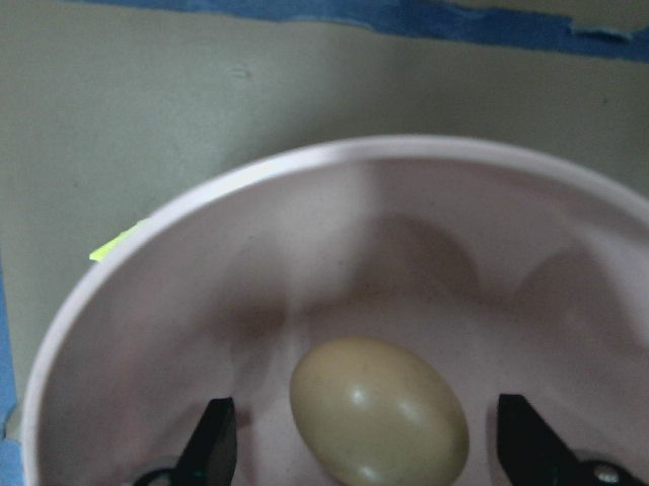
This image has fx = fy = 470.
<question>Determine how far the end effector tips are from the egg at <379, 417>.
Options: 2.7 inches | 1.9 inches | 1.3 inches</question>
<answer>1.3 inches</answer>
